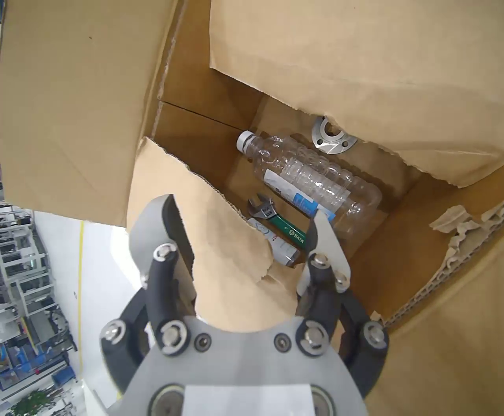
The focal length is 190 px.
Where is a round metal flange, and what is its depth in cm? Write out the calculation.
Pixel: (329, 139)
Endpoints: (312, 127), (347, 149)
Apparent size = sqrt((347 - 312)^2 + (149 - 127)^2) = 41 px
Physical size ≈ 5.1 cm
Distance from the camera = focal length * physical size / apparent size = 190 * 5.1 / 41 = 23.6 cm
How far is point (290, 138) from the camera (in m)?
0.239
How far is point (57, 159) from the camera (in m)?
0.169
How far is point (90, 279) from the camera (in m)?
2.314
